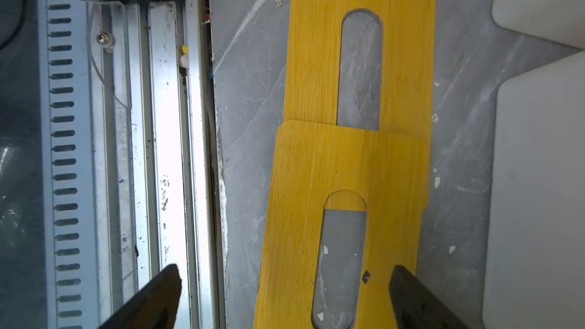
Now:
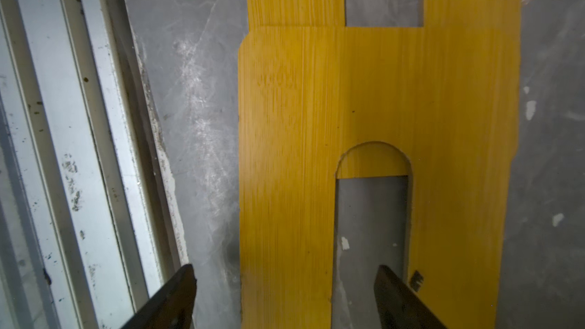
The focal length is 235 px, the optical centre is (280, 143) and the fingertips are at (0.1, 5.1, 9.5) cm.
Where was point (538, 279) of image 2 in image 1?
[440, 286]
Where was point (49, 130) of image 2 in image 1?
[154, 159]
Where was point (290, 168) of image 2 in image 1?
[298, 199]
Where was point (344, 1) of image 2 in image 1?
[337, 110]
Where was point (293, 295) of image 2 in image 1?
[291, 279]
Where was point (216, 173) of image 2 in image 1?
[252, 197]
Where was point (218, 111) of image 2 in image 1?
[258, 160]
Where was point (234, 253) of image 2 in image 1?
[257, 248]
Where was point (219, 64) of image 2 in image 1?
[263, 133]
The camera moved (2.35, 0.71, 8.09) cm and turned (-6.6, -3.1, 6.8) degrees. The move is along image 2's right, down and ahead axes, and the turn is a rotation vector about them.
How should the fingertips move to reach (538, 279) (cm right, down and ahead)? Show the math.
Match in image 1: (440, 286)
Lens distortion: small
Without the rotation = (440, 286) rotated by (6.6, 3.1, -6.8) degrees = (464, 236)
Disparity in x = 464 - 538 = -74 px
Pixels from centre = 464 - 280 = 184 px
Depth = (focal length * move right - pixels from centre * move ahead) / disparity = (235 * 2.35 - 184 * 8.09) / (-74) = (552.25 - 1488.56) / (-74) = -936.31 / (-74) = 12.7 cm
Right of the camera: about 14.0 cm
Down from the camera: about 6.9 cm
Offset = (right, down, depth) - fingertips = (14.0, 6.9, 12.7) - (0.1, 5.1, 9.5) = (13.9, 1.8, 3.2) cm
Would the fingertips close on that exact spot? no
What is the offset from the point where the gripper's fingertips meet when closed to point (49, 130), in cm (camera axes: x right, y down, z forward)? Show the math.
Match in image 1: (154, 159)
Lens distortion: small
Without the rotation = (154, 159) rotated by (6.6, 3.1, -6.8) degrees = (172, 146)
Disparity in x = 172 - 49 = 123 px
Pixels from centre = 172 - 280 = -108 px
Depth = (focal length * move right - pixels from centre * move ahead) / disparity = (235 * 2.35 - (-108) * 8.09) / 123 = (552.25 - (-873.72)) / 123 = 1425.97 / 123 = 11.6 cm
Right of the camera = (x - centre x) * depth / focal length = (49 - 280) * 11.6 / 235 = -11.4 cm
Down from the camera = (y - centre y) * depth / focal length = (130 - 143) * 11.6 / 235 = -0.6 cm
Offset = (right, down, depth) - fingertips = (-11.4, -0.6, 11.6) - (0.1, 5.1, 9.5) = (-11.5, -5.7, 2.1) cm
Would the fingertips close on that exact spot? no
